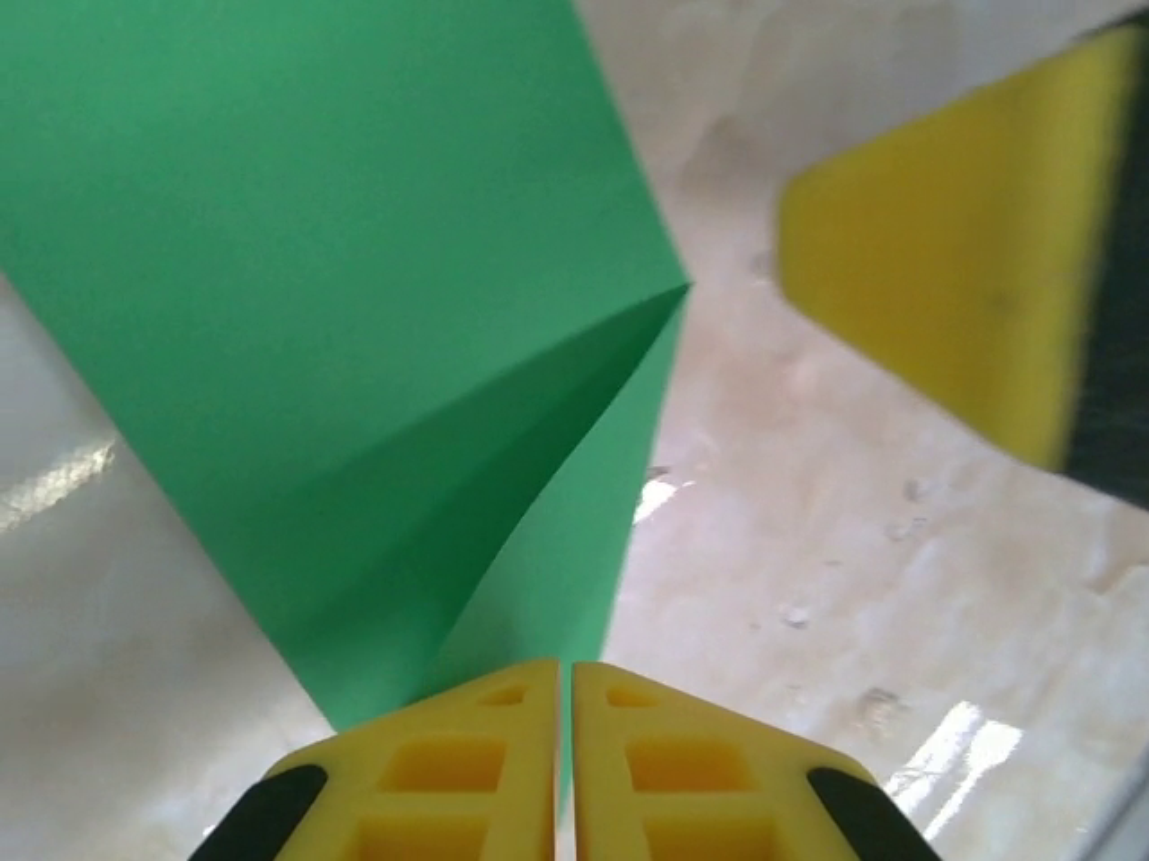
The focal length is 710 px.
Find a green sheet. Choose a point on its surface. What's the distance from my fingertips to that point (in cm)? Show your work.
Where the fingertips would meet: pixel (569, 694), depth: about 9.4 cm
Green sheet: pixel (342, 246), depth: about 11.2 cm
Ahead = object depth - fingertip depth = 11.2 - 9.4 = 1.8 cm
Right of the fingertips: about -3.6 cm
Down from the fingertips: about -6.4 cm
Distance = sqrt(ahead^2 + right^2 + down^2) = sqrt(1.8^2 + (-3.6)^2 + (-6.4)^2) = 7.6 cm
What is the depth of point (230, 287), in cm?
10.6
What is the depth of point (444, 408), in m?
0.122
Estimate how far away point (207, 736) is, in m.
0.112
